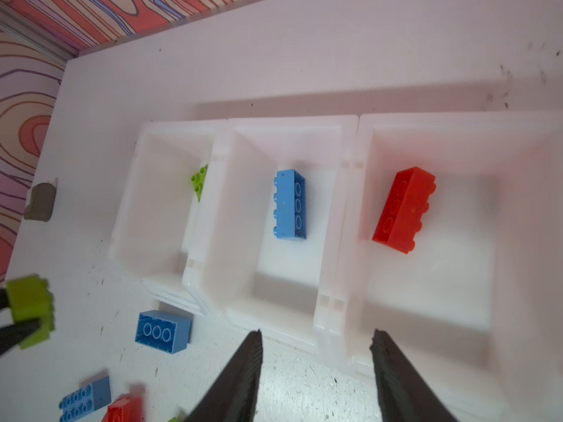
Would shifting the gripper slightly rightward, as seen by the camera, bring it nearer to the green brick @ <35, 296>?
no
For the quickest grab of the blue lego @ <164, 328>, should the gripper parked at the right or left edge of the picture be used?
left
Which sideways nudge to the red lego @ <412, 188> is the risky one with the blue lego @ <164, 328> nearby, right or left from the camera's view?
left
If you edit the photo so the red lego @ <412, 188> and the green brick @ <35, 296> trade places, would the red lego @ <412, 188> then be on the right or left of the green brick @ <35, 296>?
left
